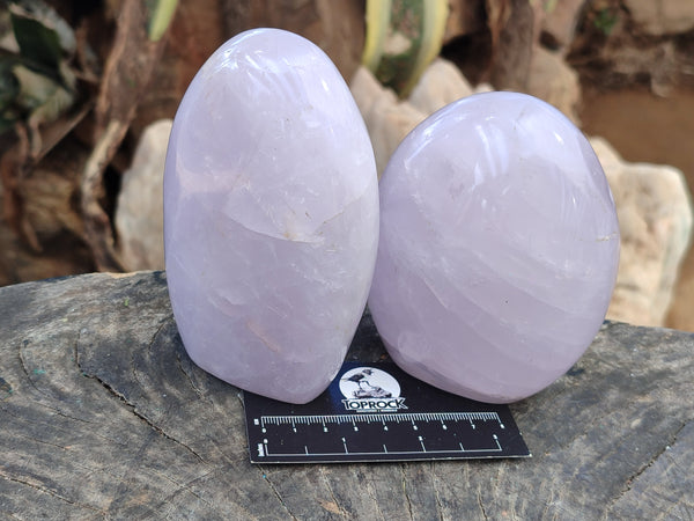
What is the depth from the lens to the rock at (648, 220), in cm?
49.6
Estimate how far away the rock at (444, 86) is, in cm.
52.6
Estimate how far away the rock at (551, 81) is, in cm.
84.6
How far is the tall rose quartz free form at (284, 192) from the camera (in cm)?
20.8
